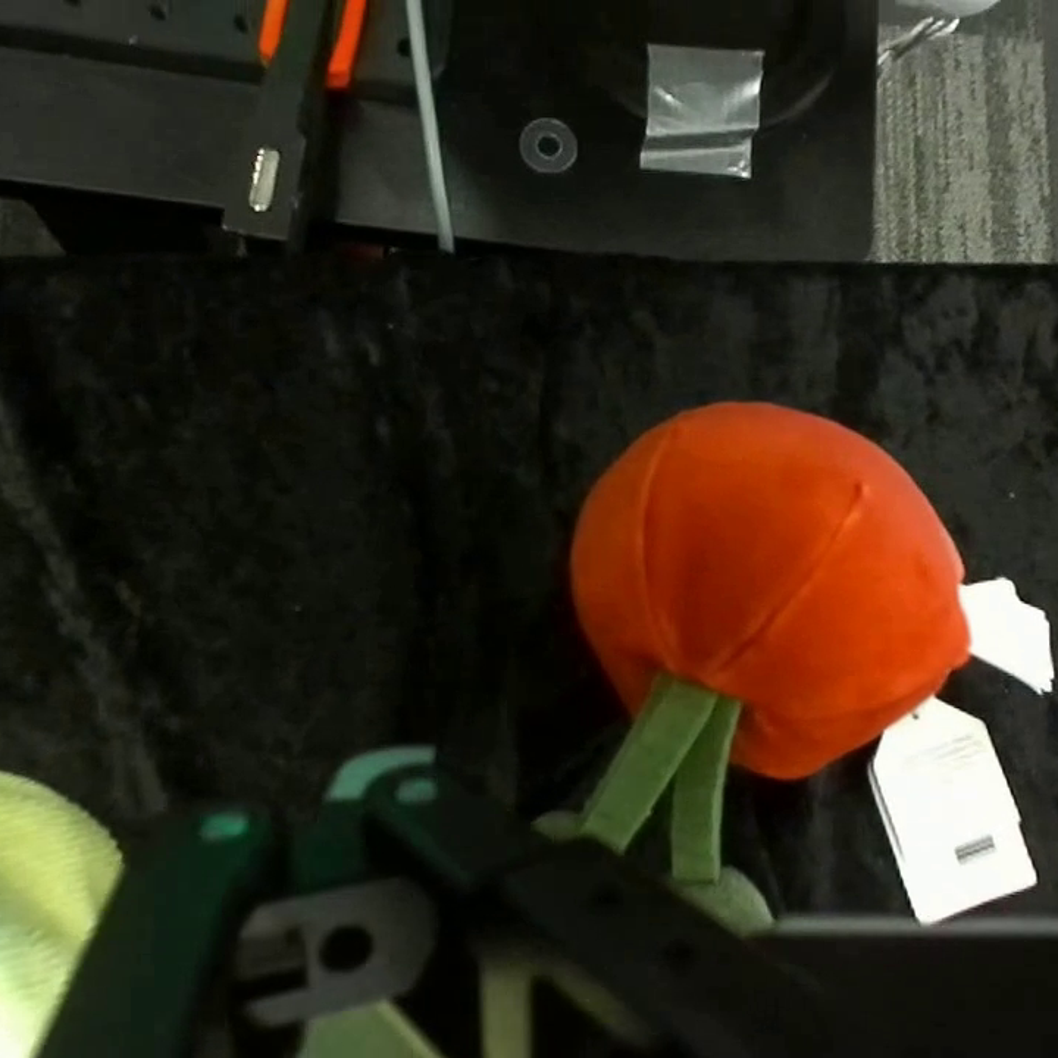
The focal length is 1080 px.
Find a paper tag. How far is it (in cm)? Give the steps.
Position in the image: (944, 795)
Edges: (884, 828), (1007, 783)
Size in pixels = √((1007 - 884)² + (828 - 783)²) = 131 px
Physical size ≈ 3.4 cm
Depth = focal length · physical size / size in pixels = 1080 · 3.4 / 131 = 28.0 cm
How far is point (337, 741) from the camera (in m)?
0.25
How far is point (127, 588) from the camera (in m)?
0.25
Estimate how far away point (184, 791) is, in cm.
24.1
